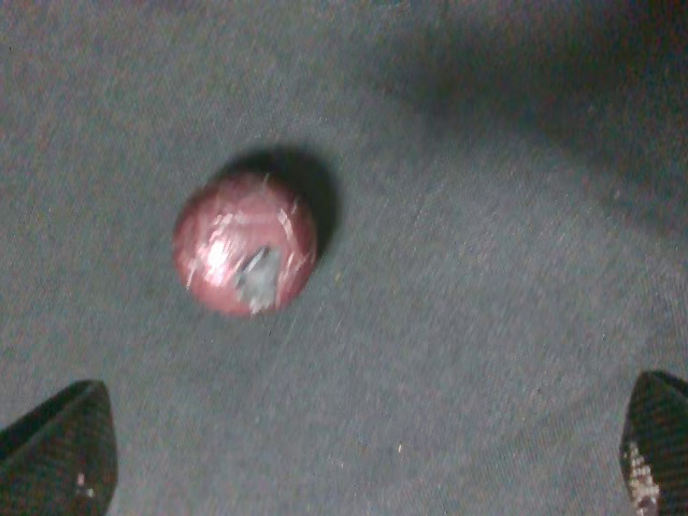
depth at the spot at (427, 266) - 30.4 cm.
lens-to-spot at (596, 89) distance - 29.1 cm.
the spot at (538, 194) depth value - 29.9 cm.
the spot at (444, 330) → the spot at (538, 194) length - 7.6 cm.
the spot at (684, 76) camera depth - 29.1 cm.
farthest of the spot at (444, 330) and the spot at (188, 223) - The spot at (444, 330).
